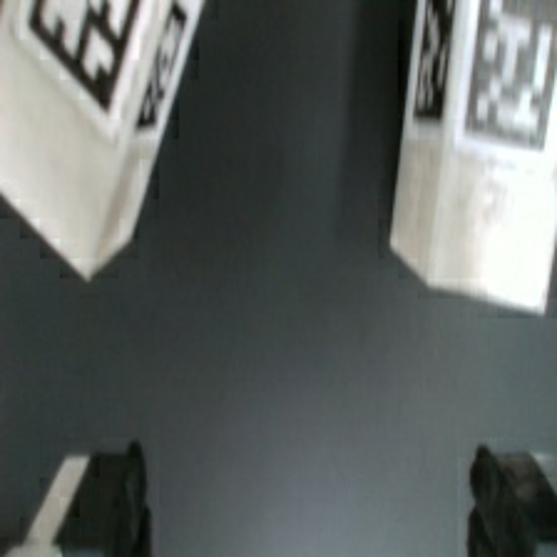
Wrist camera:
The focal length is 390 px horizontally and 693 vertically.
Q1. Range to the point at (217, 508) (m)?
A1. 0.137 m.

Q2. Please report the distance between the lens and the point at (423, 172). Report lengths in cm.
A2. 9.9 cm.

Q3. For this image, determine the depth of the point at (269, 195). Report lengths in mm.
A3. 124 mm.

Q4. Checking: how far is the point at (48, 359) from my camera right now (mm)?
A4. 128 mm.

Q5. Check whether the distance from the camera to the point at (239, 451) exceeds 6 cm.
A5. Yes.

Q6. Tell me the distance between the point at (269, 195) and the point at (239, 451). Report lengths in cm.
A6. 5.1 cm.

